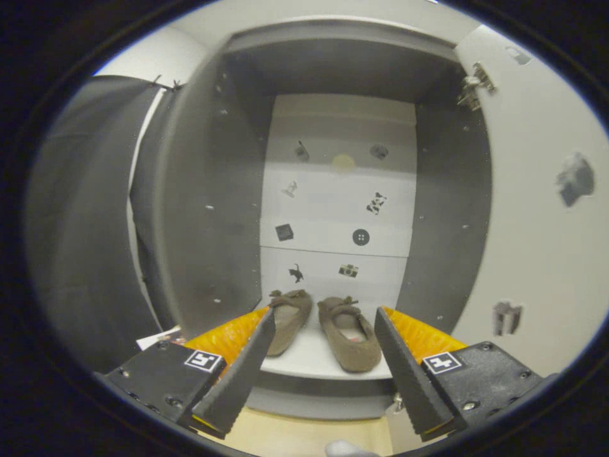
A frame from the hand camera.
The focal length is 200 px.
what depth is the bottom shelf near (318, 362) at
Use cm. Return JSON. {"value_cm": 25.4}
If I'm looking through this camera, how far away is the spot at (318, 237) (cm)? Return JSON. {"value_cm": 44.7}
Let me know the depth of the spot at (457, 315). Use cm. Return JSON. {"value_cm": 18.9}
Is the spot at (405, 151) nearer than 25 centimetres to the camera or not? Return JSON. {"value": false}
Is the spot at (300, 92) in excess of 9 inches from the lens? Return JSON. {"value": true}
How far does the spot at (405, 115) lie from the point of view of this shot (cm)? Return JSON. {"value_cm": 38.1}
